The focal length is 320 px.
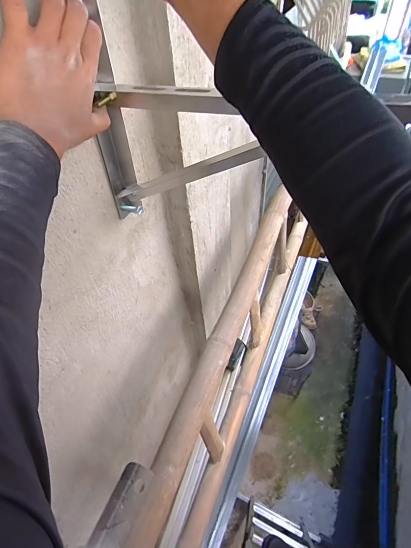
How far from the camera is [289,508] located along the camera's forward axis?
200.5 cm

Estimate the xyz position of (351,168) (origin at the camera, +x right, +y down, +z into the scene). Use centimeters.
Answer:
(10.6, -7.6, 23.3)

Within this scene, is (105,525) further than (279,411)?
No

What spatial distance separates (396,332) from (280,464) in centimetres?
236.9

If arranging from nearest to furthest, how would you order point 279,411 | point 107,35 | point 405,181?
point 405,181 < point 107,35 < point 279,411

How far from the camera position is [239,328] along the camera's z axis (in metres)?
0.64

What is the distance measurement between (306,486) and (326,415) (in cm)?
52.7

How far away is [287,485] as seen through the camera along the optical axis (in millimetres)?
2108

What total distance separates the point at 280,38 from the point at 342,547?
2.62 metres

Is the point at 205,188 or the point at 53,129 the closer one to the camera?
the point at 53,129

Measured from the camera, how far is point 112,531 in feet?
1.13

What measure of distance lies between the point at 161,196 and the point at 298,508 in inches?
88.51

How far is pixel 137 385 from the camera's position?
0.74 meters

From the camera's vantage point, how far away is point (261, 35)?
0.785 feet

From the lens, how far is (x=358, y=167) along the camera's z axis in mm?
231

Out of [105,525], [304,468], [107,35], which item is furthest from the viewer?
[304,468]

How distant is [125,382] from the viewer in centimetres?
68.5

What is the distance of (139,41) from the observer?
0.45m

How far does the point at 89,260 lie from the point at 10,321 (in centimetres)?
30.3

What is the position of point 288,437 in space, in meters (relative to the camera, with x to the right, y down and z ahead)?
(0.602, 1.193, 2.272)

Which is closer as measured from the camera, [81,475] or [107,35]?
[107,35]

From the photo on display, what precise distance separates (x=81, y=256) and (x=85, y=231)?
0.04 meters

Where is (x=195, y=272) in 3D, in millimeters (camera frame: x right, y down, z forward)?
(-25, -4, 789)
